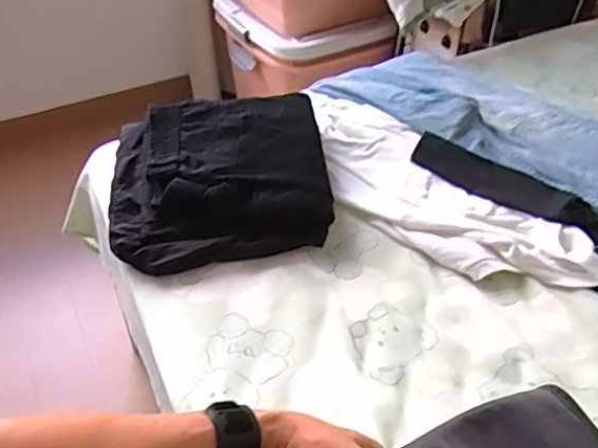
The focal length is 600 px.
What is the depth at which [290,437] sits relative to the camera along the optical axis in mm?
450

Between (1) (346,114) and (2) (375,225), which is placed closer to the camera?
(2) (375,225)

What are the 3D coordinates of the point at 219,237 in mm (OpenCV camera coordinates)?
(-102, 17, 759)

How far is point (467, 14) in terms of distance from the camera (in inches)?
52.28

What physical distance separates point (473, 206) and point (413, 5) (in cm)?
52.7

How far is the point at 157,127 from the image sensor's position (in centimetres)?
87.7

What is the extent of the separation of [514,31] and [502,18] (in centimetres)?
5.0

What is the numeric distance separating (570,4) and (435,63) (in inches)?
16.81

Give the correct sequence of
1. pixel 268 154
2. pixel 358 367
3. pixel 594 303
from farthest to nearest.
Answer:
pixel 268 154
pixel 594 303
pixel 358 367

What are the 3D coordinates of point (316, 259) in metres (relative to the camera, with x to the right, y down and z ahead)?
(0.021, 0.045, 0.770)

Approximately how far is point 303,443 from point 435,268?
38.1cm

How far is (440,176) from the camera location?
88.1 cm

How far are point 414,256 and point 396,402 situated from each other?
0.22 meters

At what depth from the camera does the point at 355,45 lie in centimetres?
159.0

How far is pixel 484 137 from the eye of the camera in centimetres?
92.1

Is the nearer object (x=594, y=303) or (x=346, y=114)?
(x=594, y=303)

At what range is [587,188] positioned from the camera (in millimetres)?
838

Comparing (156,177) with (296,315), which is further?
(156,177)

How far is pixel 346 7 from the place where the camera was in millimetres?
1564

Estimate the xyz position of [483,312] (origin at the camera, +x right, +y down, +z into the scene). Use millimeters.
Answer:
(212, 104, 719)

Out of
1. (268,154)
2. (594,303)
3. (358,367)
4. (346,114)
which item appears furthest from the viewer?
(346,114)

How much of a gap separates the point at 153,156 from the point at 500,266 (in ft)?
1.58

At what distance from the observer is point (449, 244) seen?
78.2 centimetres
